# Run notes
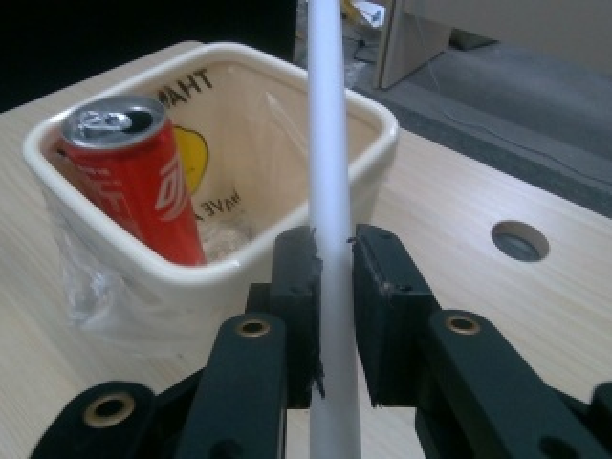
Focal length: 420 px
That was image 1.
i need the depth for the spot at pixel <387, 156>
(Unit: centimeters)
21.4 cm.

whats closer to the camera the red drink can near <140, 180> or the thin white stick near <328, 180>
The thin white stick.

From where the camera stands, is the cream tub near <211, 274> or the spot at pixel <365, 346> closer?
The spot at pixel <365, 346>.

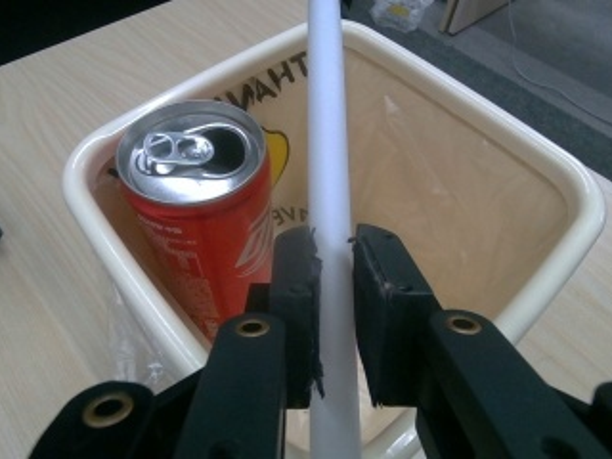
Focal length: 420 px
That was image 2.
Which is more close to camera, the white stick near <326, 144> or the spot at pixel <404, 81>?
The white stick near <326, 144>.

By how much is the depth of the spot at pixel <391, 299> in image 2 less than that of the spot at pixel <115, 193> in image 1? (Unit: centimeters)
14.0 cm.

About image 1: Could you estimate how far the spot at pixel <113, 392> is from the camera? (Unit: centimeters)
5.8 cm.

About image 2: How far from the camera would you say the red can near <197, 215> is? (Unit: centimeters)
14.1 cm.

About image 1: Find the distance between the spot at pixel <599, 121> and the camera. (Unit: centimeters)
168.8 cm.

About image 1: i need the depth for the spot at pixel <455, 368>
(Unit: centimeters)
6.1 cm.

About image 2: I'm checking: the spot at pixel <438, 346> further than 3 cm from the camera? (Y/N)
Y.

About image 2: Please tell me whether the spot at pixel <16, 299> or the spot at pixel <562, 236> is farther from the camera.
The spot at pixel <16, 299>.

